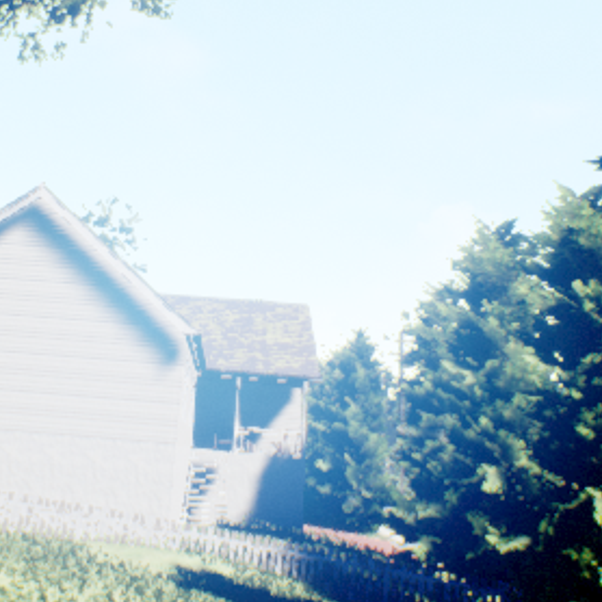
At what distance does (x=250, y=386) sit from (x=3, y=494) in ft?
54.2

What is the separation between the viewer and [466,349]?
72.8 feet

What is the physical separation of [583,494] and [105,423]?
506 inches

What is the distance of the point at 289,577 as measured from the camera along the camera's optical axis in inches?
718

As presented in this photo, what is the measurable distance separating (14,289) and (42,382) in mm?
3157

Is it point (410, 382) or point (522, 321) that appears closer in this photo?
point (522, 321)

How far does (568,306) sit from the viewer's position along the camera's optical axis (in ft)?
53.6

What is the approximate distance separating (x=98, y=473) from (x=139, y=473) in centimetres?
123

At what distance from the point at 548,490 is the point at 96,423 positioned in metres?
12.4

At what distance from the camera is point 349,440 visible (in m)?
44.5

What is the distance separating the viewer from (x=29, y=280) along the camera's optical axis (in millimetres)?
21450

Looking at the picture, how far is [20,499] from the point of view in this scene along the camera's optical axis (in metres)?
18.5

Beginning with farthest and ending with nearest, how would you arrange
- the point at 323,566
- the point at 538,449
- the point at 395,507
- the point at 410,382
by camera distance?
the point at 410,382 > the point at 395,507 > the point at 323,566 > the point at 538,449

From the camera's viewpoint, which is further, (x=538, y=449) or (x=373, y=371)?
(x=373, y=371)

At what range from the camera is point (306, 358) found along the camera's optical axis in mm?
33023

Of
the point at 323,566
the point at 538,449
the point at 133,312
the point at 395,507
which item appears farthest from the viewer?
the point at 395,507

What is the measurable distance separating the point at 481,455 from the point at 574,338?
6149 millimetres

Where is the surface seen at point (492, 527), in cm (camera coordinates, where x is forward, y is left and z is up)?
(2004, -491, -591)

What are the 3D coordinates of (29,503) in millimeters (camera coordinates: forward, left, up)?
(18456, 7395, -5409)

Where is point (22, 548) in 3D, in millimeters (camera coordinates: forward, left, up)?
(15656, 6393, -5591)

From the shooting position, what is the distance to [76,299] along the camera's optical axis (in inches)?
847

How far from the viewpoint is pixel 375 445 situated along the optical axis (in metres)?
43.8

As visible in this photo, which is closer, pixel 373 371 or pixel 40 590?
pixel 40 590
